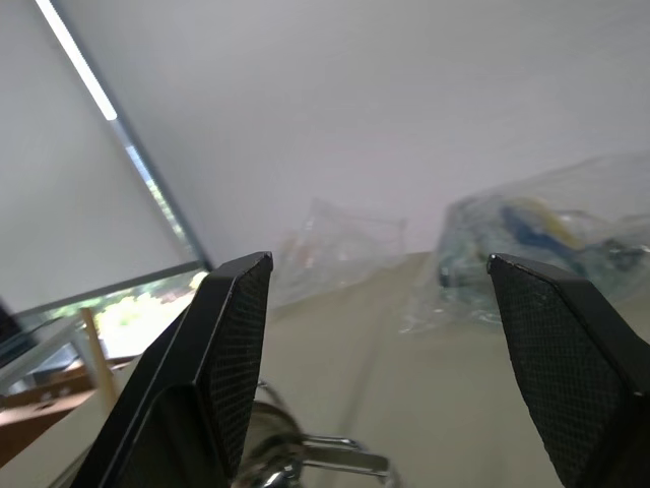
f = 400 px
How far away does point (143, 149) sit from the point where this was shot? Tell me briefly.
Point (143, 149) lies at roughly 90.4 centimeters from the camera.

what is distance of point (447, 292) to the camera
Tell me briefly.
Seen from the camera, point (447, 292) lies at a depth of 42.3 centimeters.

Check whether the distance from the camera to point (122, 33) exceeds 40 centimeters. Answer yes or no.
Yes

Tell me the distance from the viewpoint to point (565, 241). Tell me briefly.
Point (565, 241) appears at a camera distance of 37.3 centimeters.

